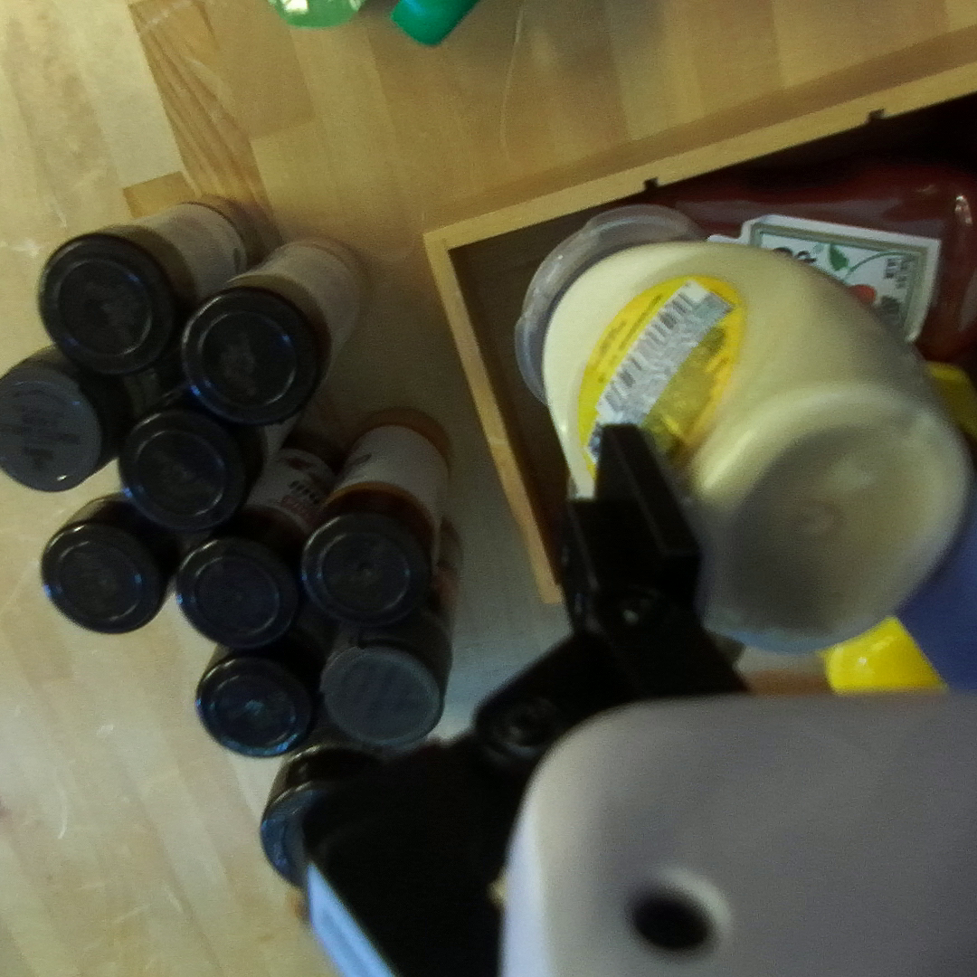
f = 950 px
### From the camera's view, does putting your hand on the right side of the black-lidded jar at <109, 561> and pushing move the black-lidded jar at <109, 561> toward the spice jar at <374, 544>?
no

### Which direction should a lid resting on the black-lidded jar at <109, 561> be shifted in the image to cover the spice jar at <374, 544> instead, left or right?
right

